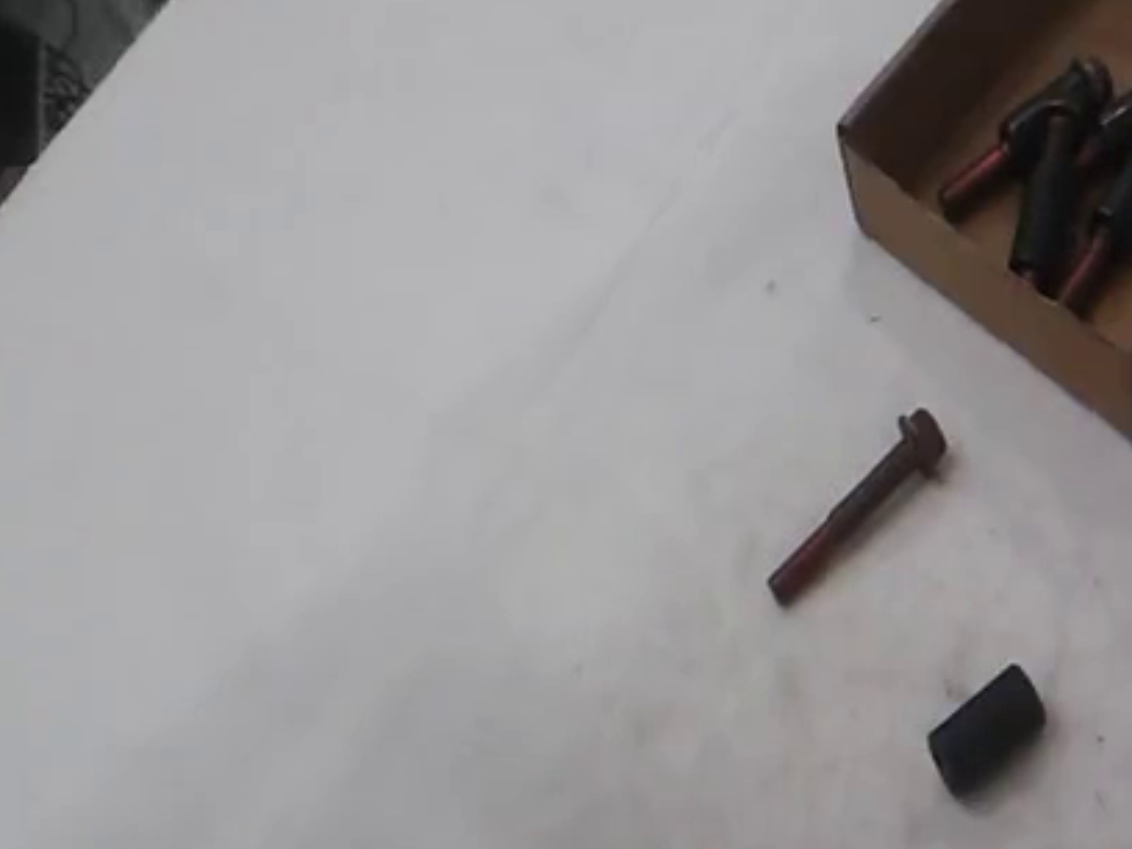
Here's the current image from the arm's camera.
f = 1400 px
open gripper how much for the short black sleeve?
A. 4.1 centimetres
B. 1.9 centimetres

B.

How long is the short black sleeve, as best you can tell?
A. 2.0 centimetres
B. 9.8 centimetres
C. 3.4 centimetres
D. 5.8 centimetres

C.

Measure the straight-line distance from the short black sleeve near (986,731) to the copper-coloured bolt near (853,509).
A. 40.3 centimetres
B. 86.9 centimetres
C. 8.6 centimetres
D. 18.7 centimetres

C.

